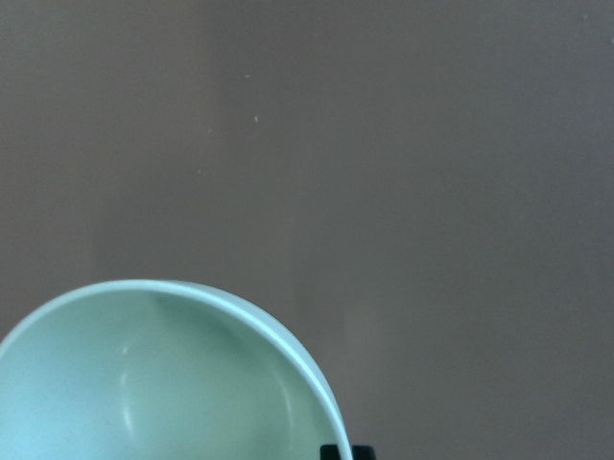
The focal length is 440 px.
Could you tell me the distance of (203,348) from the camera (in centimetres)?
18.6

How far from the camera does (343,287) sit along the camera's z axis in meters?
0.224

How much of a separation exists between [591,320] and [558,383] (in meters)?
0.032

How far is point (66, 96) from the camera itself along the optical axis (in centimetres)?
26.2

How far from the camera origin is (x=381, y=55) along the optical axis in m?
0.210

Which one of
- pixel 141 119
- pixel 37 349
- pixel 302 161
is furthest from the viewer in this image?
pixel 141 119

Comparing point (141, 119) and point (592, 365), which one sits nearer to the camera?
point (592, 365)

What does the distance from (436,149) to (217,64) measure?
0.121 meters

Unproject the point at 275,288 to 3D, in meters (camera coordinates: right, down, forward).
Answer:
(-0.017, 0.032, 0.235)

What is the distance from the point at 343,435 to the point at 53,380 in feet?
0.377

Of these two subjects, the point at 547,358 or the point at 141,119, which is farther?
the point at 141,119

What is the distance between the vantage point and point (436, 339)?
0.214m

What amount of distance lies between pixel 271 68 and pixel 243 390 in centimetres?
15.5

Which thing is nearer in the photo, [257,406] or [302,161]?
[257,406]

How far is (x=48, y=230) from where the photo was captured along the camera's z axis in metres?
0.274

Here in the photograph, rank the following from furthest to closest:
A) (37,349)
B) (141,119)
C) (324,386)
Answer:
(141,119)
(324,386)
(37,349)

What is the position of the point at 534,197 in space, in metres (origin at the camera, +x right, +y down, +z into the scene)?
(0.101, -0.014, 0.197)

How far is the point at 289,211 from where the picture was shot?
229 millimetres

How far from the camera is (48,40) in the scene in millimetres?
262

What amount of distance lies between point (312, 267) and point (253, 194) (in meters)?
0.050

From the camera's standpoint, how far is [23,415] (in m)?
0.169

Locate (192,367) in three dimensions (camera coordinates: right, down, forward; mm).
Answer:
(-48, 58, 185)

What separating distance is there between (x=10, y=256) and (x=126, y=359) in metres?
0.161
